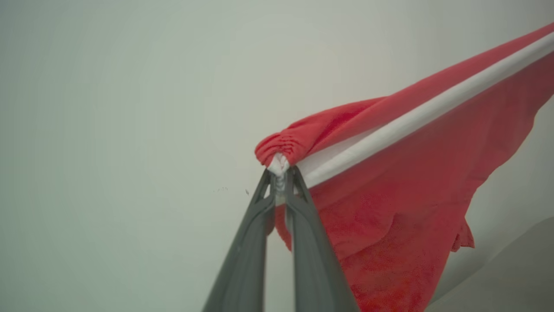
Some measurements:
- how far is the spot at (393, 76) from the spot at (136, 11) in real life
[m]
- Close to 0.47 m.
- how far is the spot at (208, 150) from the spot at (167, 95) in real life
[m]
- Close to 0.10 m.
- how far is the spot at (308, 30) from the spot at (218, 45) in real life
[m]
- Close to 0.15 m.
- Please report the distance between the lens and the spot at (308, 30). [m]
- It's about 0.34 m away.
